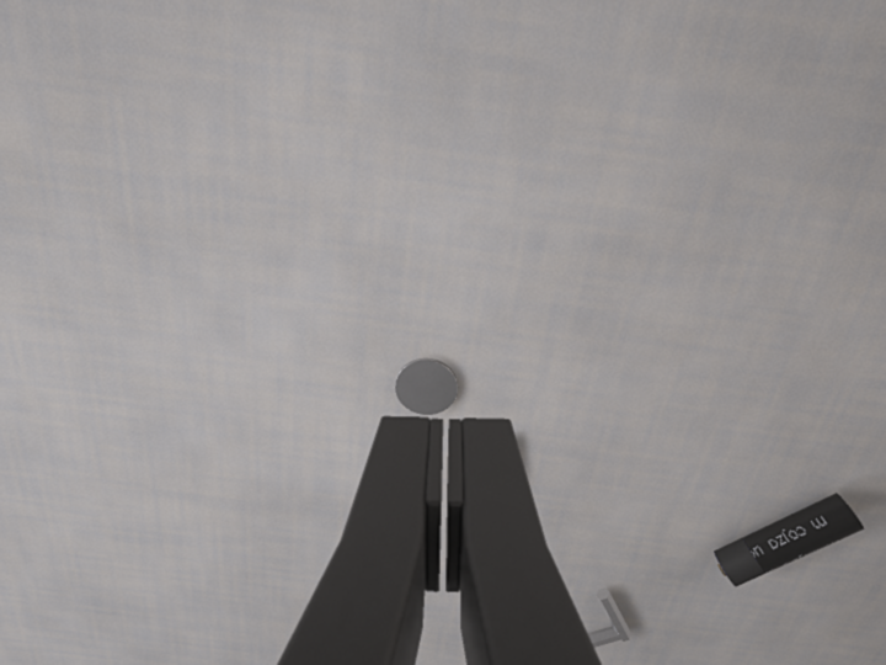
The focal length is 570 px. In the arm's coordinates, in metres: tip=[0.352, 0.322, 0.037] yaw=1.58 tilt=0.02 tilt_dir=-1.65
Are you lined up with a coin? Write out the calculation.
Coin: at (426, 386)
Spot straight below the gripper: (455, 284)
Error right in the image ≈ -0.009 m
Error up in the image ≈ -0.037 m
Image right, in the arm's axes = (cos(yaw), sin(yaw)) = (cos(1.58), sin(1.58)) = (-0.009, 1.000)
Image up, in the arm's axes = (-sin(yaw), cos(yaw)) = (-1.000, -0.009)
Move = error right × image right + error up × image up = -0.009 × (-0.009, 1.000) + (-0.037) × (-1.000, -0.009) = (0.037, -0.009) m
Goal = tip + move = (0.352, 0.322) + (0.037, -0.009) = (0.389, 0.313) m
Distance to move = √(0.037² + (-0.009)²) = 0.038 m
Lined up (within 0.02 m)? 0.038 ≥ 0.02, so no
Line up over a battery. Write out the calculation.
Battery: at (788, 540)
Spot straight below the gripper: (455, 284)
Error right in the image ≈ 0.125 m
Error up in the image ≈ -0.090 m
Image right, in the arm's axes = (cos(yaw), sin(yaw)) = (cos(1.58), sin(1.58)) = (-0.009, 1.000)
Image up, in the arm's axes = (-sin(yaw), cos(yaw)) = (-1.000, -0.009)
Move = error right × image right + error up × image up = 0.125 × (-0.009, 1.000) + (-0.090) × (-1.000, -0.009) = (0.089, 0.126) m
Goal = tip + move = (0.352, 0.322) + (0.089, 0.126) = (0.441, 0.448) m
Distance to move = √(0.089² + 0.126²) = 0.154 m
Already lined up (within 0.02 m)? 0.154 ≥ 0.02, so no
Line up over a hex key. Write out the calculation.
Hex key: at (614, 620)
Spot straight below the gripper: (455, 284)
Error right in the image ≈ 0.071 m
Error up in the image ≈ -0.145 m
Image right, in the arm's axes = (cos(yaw), sin(yaw)) = (cos(1.58), sin(1.58)) = (-0.009, 1.000)
Image up, in the arm's axes = (-sin(yaw), cos(yaw)) = (-1.000, -0.009)
Move = error right × image right + error up × image up = 0.071 × (-0.009, 1.000) + (-0.145) × (-1.000, -0.009) = (0.144, 0.072) m
Goal = tip + move = (0.352, 0.322) + (0.144, 0.072) = (0.496, 0.394) m
Distance to move = √(0.144² + 0.072²) = 0.161 m
Already lined up (within 0.02 m)? 0.161 ≥ 0.02, so no
